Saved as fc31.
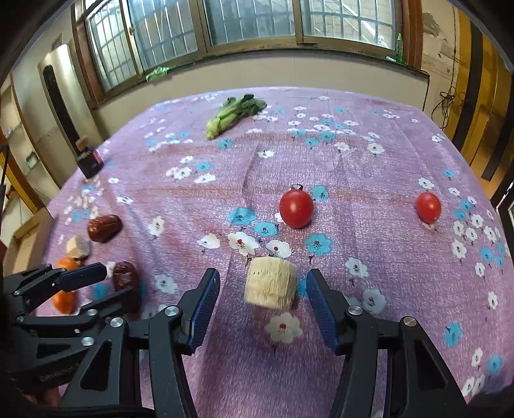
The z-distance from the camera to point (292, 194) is 16 cm.
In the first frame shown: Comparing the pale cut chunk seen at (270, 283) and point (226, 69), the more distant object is point (226, 69).
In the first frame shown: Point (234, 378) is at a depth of 10 cm.
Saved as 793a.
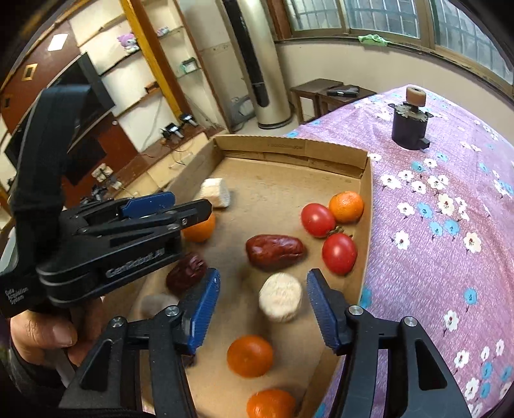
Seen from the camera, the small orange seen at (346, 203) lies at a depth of 16 cm.
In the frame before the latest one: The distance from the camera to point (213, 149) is 27 cm.
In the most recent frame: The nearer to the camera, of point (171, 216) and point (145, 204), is point (171, 216).
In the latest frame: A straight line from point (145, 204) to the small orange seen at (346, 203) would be 18 cm long.
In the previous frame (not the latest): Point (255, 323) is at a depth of 12 cm.
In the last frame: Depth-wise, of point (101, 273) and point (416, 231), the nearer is point (101, 273).
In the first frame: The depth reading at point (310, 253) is 15 cm.
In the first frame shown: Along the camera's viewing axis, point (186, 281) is 15 cm out.
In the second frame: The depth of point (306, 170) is 23 cm.
